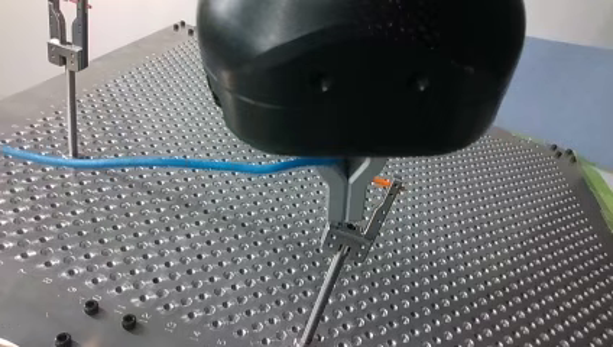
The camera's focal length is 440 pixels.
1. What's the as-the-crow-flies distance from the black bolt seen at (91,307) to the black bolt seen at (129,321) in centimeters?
3.0 cm
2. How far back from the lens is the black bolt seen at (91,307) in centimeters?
32.7 cm
